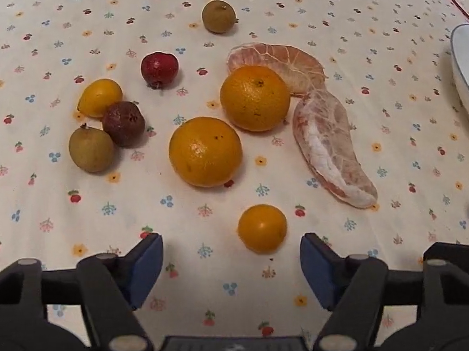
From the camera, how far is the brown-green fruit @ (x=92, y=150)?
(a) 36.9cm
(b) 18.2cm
b
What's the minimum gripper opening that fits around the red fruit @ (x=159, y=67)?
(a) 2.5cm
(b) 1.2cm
a
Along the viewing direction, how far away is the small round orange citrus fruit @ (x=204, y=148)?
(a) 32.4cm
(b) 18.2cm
b
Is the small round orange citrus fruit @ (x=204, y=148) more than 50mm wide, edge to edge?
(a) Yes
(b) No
b
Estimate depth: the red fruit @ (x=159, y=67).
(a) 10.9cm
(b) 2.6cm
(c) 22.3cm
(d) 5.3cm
c
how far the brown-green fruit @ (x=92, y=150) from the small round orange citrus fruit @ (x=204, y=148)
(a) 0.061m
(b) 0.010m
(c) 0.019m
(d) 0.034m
a
